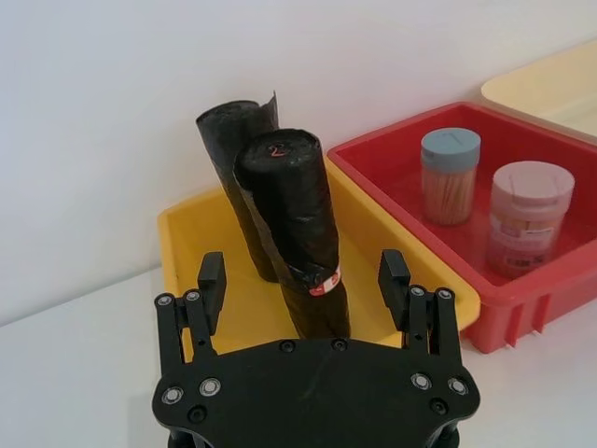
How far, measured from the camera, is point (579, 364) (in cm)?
25.3

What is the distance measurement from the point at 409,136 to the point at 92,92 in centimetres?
33.1

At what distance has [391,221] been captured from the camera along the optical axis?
302 mm

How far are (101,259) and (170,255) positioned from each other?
13.0 centimetres

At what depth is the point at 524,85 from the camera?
19.23 inches

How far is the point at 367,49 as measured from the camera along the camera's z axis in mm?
405

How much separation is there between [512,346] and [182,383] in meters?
0.257

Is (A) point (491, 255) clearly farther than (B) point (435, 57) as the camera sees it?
No

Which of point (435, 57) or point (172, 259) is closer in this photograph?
point (172, 259)

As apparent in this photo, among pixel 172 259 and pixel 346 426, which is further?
pixel 172 259

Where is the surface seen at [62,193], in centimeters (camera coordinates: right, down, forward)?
(-22.0, -3.0, 34.0)

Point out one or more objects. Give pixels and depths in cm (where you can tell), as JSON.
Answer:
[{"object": "garbage bag", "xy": [294, 205]}, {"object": "yellow bin", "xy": [182, 229], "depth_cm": 37.6}]

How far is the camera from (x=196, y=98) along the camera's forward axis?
35.4 centimetres

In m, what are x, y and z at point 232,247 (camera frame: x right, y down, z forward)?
(-0.071, 0.024, 0.405)

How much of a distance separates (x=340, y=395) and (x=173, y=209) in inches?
12.06

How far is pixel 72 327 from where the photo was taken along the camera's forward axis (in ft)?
1.172

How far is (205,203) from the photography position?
0.374 m

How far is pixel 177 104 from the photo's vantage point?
34.9cm
